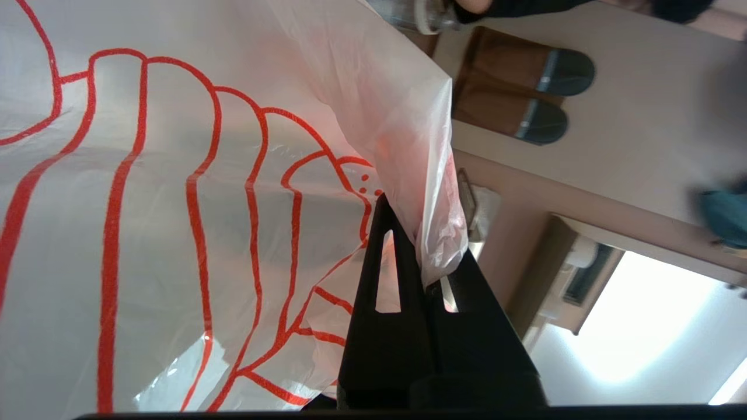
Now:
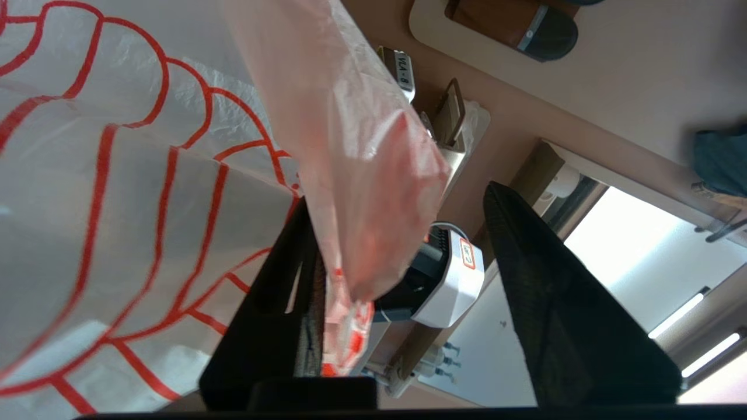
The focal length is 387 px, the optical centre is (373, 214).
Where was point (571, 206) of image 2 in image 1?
[592, 275]
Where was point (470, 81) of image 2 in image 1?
[477, 169]
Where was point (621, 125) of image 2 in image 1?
[626, 193]
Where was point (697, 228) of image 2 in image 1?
[728, 286]
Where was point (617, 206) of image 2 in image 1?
[638, 269]
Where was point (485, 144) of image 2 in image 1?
[500, 223]
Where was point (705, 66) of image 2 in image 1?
[692, 135]
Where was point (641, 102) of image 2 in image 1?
[640, 171]
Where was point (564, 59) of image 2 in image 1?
[559, 141]
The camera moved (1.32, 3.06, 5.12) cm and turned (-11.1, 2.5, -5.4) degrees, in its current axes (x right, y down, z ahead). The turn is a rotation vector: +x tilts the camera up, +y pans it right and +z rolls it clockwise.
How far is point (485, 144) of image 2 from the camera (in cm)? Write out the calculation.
Match in image 1: (500, 223)
Lens distortion: small
Without the rotation = (500, 223) rotated by (11.1, -2.5, 5.4) degrees = (485, 159)
Disparity in y = 159 − 144 = 15 px
Pixels from centre = 159 − 214 = -55 px
Depth = (focal length × move down − pixels from centre × move ahead) ÷ disparity = (387 × 3.06 − (-55) × 5.12) ÷ 15 = (1184.22 − (-281.6)) ÷ 15 = 1465.82 ÷ 15 = 97.7 cm
